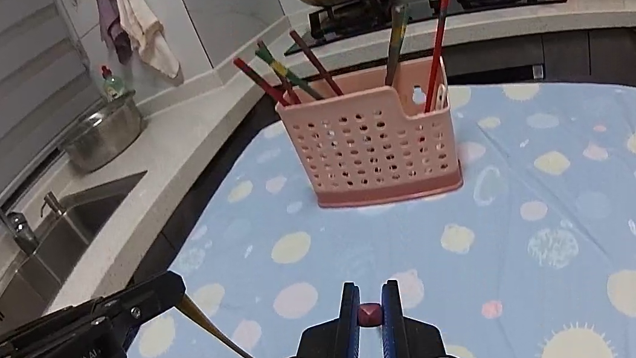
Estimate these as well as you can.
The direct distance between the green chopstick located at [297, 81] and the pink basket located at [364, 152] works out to 10.9 centimetres.
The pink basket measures 18.0 centimetres across.
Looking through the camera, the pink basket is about 41.5 centimetres away.
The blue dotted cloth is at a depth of 30.9 centimetres.
